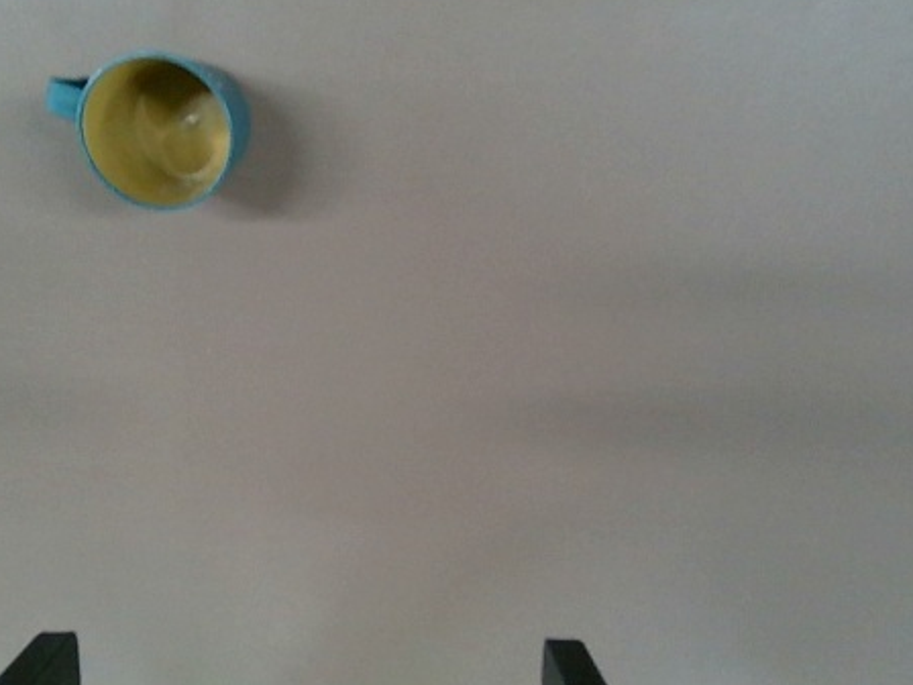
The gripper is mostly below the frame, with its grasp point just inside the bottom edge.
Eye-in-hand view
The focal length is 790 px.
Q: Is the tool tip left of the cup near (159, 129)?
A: no
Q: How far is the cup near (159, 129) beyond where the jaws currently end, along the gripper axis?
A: Estimated 36.4 cm.
